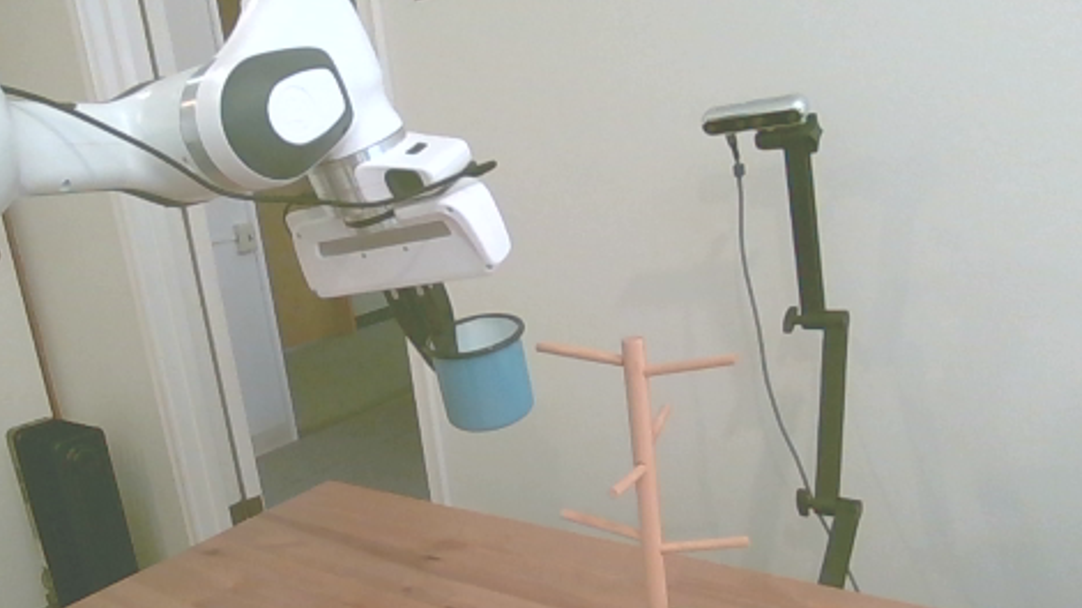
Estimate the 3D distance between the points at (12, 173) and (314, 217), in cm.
30.3
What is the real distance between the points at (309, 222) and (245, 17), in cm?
18.4
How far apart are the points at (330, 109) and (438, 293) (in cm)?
19.7
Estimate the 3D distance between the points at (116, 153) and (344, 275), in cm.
21.4
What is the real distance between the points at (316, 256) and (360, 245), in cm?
5.0
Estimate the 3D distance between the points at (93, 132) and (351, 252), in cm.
22.4
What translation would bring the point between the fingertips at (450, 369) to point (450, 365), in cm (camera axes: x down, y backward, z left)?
-0.4, 1.6, 0.0
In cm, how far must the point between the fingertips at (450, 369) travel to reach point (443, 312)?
6.1
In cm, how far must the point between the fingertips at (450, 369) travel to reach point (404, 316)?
6.7
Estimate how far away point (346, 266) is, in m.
0.793
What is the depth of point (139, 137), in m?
0.666
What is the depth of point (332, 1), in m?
0.667
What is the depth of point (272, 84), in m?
0.609
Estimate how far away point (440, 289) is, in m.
0.790
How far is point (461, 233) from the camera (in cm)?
71.8
